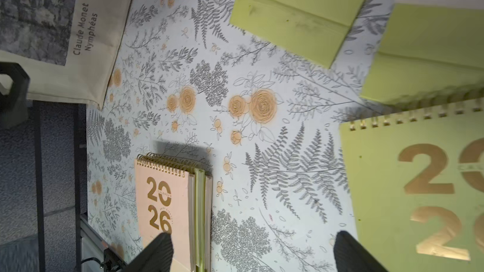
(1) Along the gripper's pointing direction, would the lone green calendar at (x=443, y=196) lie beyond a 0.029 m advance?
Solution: yes
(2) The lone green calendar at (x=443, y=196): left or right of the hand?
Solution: It's right for the lone green calendar at (x=443, y=196).
